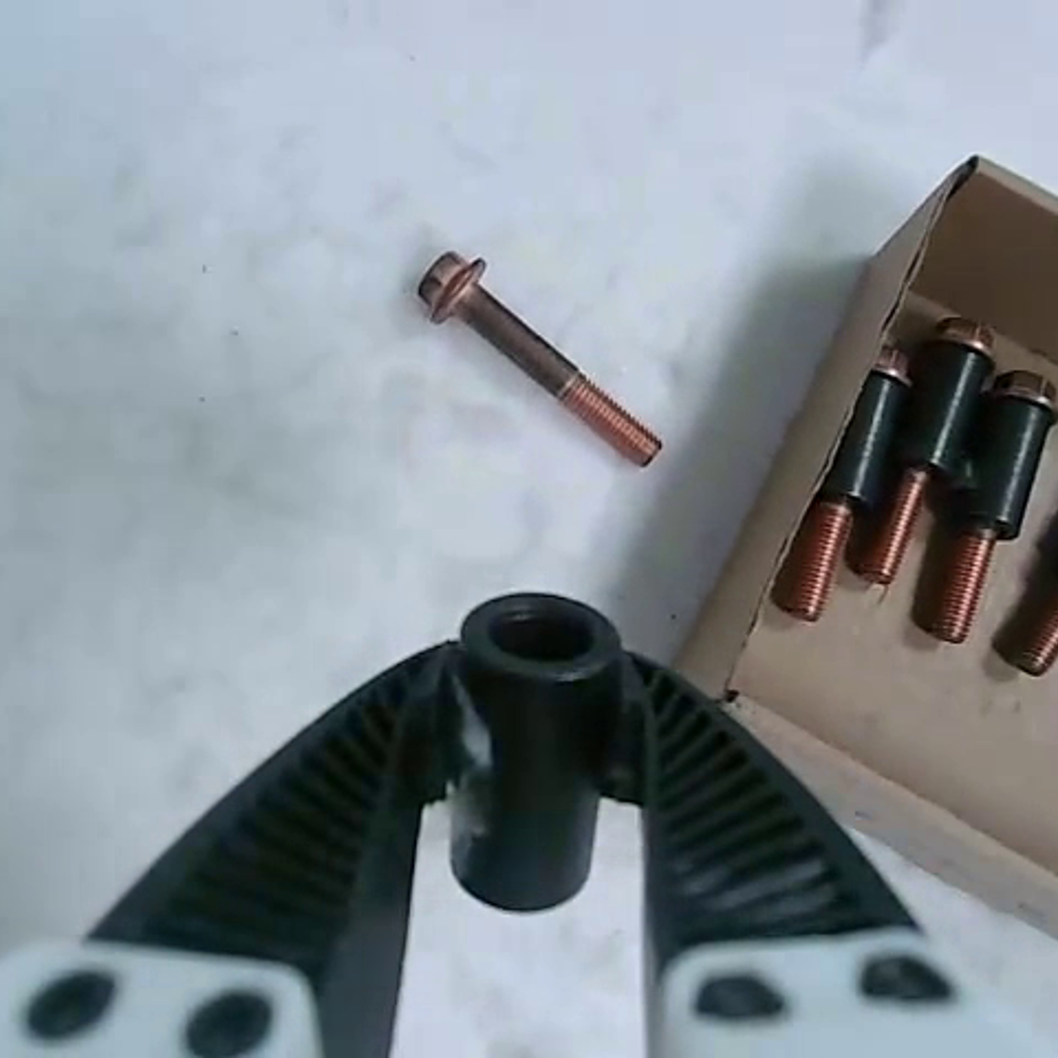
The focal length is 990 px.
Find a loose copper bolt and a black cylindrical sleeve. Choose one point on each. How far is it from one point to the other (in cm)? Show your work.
Loose copper bolt: pixel (549, 366), depth ≈ 25.4 cm
Black cylindrical sleeve: pixel (534, 761), depth ≈ 11.8 cm
Gap across the image ≈ 6.9 cm
Depth gap = 25.4 - 11.8 = 13.6 cm
Distance = √(gap across the image² + depth gap²) = √(6.9² + 13.6²) = 15.3 cm
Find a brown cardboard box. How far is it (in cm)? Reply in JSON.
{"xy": [935, 823], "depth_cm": 20.4}
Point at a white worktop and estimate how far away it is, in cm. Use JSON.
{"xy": [166, 441], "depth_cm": 24.4}
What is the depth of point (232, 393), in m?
0.249
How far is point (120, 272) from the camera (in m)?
0.252
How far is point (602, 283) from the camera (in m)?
0.271
